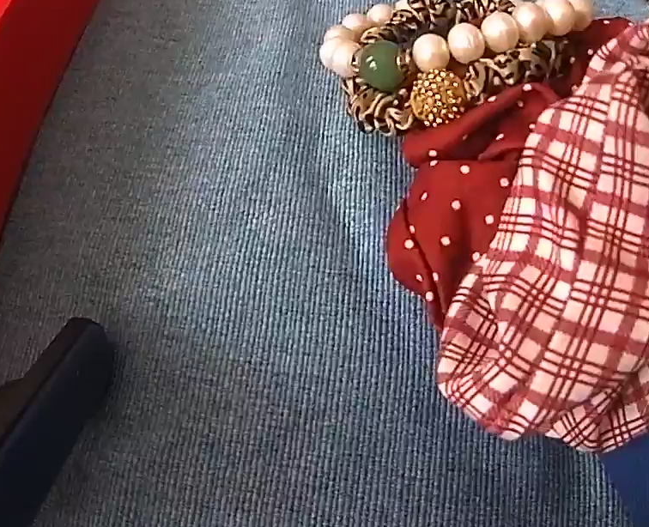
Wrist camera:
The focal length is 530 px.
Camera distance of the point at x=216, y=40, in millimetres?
151 millimetres or so.

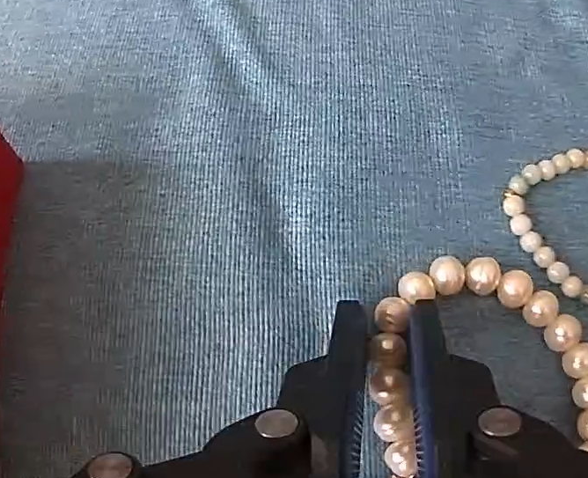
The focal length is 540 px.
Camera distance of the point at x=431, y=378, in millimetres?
91 millimetres or so.

